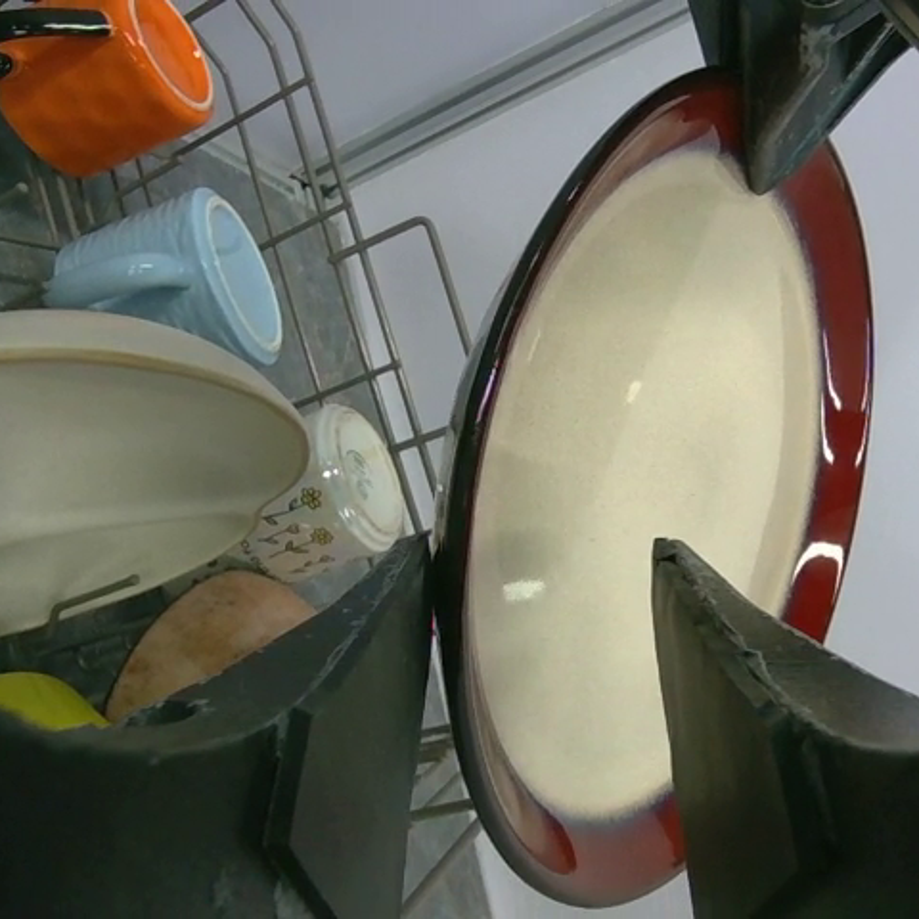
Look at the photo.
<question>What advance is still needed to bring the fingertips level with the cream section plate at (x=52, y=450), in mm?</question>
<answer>89</answer>
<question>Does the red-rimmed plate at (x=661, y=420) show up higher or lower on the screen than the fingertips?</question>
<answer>higher</answer>
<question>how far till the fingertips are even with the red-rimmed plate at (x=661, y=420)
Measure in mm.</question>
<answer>59</answer>
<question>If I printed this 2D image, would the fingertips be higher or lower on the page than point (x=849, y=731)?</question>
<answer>higher</answer>
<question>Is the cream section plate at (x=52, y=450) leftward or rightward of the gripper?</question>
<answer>left</answer>
